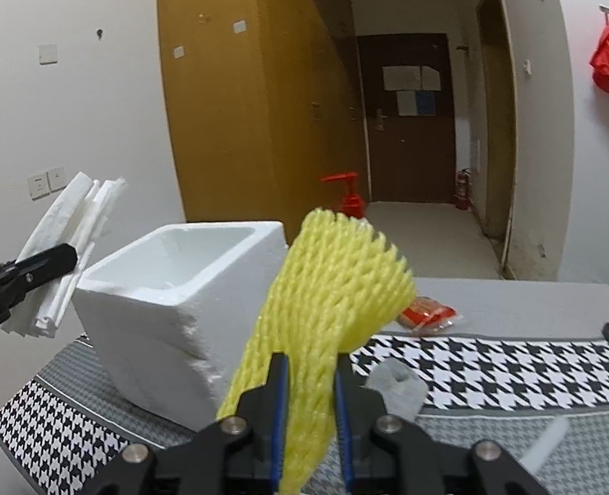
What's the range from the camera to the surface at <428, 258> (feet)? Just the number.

7.5

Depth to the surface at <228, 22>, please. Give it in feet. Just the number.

4.0

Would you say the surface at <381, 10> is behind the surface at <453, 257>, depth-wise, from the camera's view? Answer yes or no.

yes

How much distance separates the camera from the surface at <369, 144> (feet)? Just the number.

12.0

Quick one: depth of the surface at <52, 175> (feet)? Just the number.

3.1

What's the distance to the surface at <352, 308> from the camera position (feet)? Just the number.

0.4

